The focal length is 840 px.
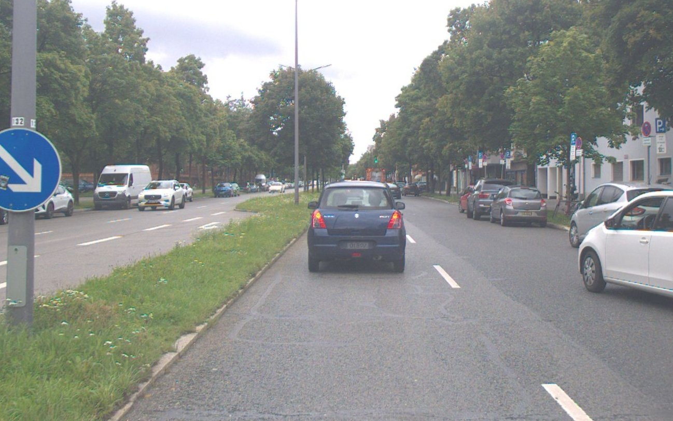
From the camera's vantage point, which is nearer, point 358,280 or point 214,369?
point 214,369

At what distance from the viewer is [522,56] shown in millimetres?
37912

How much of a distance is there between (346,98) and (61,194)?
172 ft

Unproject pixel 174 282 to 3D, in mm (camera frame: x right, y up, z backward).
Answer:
(-1943, -818, -10223)

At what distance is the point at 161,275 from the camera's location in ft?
34.9

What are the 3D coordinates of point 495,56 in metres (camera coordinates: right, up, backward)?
(7.25, 6.68, -37.77)

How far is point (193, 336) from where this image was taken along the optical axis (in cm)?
798

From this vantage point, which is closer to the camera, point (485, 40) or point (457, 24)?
point (485, 40)

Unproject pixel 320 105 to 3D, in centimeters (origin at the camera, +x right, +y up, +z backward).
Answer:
(-110, 670, -5596)

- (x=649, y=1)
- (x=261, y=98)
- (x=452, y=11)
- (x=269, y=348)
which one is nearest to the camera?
(x=269, y=348)

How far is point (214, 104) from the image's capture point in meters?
79.5

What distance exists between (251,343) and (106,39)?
46731 mm

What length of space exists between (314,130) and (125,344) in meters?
50.6

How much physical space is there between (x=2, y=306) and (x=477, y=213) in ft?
91.1

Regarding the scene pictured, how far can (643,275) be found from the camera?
1081 centimetres

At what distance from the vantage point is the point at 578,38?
120ft

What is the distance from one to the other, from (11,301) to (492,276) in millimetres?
7458

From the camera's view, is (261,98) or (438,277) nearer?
(438,277)

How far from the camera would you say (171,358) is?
23.0 feet

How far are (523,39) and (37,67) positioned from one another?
21.5 meters

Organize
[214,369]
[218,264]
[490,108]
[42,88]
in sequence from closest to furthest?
1. [214,369]
2. [218,264]
3. [42,88]
4. [490,108]

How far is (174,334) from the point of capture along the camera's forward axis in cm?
790

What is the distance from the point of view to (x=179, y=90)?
235 ft
